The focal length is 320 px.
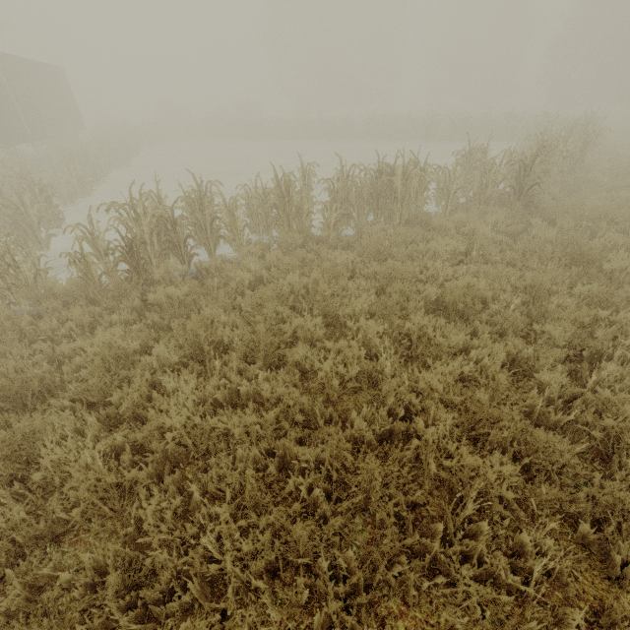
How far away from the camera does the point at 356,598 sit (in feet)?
7.39

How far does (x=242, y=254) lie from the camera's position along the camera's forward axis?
22.6 feet

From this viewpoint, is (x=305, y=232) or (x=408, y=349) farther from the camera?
(x=305, y=232)

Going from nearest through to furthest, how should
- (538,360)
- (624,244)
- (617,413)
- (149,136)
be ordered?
(617,413)
(538,360)
(624,244)
(149,136)

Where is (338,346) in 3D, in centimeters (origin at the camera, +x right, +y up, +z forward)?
(30, -41, 406)

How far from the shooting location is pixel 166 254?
6992mm

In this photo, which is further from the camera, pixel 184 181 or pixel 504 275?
pixel 184 181

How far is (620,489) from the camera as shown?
270 cm

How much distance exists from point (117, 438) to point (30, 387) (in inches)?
66.9

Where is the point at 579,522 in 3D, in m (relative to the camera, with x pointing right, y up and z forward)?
(2.31, -1.81, 2.76)

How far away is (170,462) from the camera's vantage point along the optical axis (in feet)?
11.1

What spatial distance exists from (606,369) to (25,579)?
20.5ft

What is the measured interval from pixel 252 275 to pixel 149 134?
2966 centimetres

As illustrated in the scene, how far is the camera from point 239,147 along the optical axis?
2744 centimetres

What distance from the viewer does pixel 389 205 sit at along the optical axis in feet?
28.0

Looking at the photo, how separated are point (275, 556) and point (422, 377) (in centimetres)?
227

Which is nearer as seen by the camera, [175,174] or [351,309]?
[351,309]

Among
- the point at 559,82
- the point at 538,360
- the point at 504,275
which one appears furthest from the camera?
the point at 559,82

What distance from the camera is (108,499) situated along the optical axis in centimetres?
303

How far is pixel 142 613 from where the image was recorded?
2.34 meters
